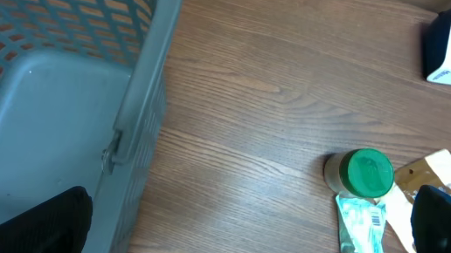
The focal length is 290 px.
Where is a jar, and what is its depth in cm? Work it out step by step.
Position in the image: (358, 168)
Edge pixels: (324, 173), (393, 173)
Span in pixels = 393 - 324 = 69 px
Physical span ≈ 9.6 cm
Depth = focal length · physical span / span in pixels = 290 · 9.6 / 69 = 40.3 cm
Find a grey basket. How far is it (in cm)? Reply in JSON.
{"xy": [47, 62], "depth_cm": 42.1}
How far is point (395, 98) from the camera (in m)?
0.501
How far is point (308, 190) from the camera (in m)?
0.445
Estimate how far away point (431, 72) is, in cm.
49.5
